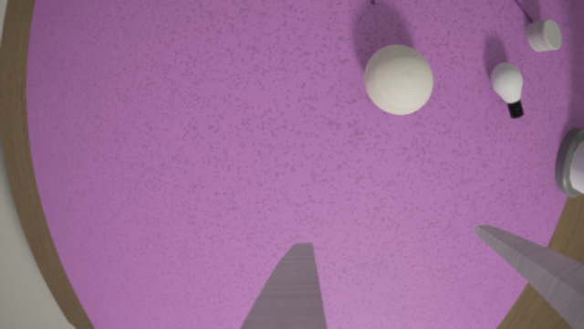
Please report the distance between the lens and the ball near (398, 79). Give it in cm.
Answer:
Somewhere near 15.6 cm.
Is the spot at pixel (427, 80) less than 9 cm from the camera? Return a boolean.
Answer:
false
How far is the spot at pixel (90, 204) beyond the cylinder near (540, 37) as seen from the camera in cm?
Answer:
18.4 cm more distance.
